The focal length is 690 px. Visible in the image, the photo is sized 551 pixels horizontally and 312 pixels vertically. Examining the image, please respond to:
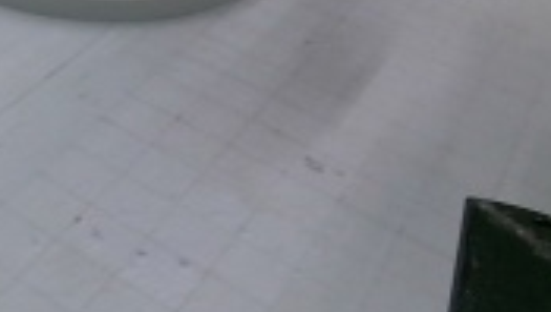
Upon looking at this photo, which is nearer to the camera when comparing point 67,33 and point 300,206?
point 300,206

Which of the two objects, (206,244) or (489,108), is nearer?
(206,244)

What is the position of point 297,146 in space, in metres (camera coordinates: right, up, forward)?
(0.008, 0.003, 0.280)

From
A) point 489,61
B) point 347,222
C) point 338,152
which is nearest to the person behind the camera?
point 347,222

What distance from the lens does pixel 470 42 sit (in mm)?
366

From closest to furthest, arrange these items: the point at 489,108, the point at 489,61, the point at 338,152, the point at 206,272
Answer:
1. the point at 206,272
2. the point at 338,152
3. the point at 489,108
4. the point at 489,61

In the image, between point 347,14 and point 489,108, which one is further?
point 347,14

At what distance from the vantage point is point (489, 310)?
104mm

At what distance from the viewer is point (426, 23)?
0.371m

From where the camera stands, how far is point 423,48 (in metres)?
0.354

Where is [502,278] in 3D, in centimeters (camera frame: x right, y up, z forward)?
(3.1, -1.7, 10.2)

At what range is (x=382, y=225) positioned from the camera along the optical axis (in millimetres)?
259

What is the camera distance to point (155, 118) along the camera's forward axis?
27.2cm

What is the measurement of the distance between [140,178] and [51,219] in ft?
0.124

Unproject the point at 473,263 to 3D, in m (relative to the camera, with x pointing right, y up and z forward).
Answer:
(0.030, -0.017, 0.114)

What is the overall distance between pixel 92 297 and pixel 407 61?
200mm

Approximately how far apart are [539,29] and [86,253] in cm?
28.0

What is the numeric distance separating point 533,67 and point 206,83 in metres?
0.166

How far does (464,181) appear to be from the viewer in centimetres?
28.7

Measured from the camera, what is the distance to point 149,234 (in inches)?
9.00

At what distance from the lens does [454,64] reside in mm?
349

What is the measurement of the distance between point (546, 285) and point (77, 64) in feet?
0.763

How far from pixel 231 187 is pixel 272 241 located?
0.090ft
